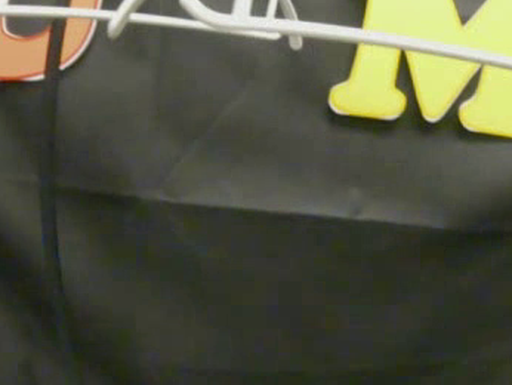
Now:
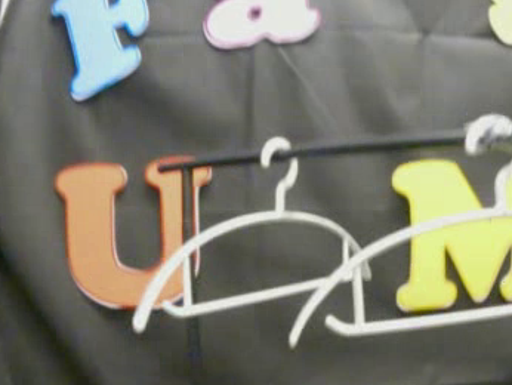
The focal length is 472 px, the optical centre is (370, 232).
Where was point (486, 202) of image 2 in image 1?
[462, 14]
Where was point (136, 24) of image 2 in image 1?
out of view
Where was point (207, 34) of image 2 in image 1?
out of view
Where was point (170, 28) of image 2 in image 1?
out of view
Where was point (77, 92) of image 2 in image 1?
out of view
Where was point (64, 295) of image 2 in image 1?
out of view
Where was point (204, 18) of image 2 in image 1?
out of view
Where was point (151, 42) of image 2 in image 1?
out of view
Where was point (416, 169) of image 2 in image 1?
out of view
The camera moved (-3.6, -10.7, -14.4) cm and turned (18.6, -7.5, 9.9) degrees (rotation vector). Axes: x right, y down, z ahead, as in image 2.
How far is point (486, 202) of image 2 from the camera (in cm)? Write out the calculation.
Same point in image 1: (462, 14)
Lens distortion: too large to triangulate
Depth ≈ 81.5 cm
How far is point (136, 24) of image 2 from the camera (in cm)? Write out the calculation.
Same point in image 1: out of view, so can't triangulate
Depth ≈ 73.5 cm
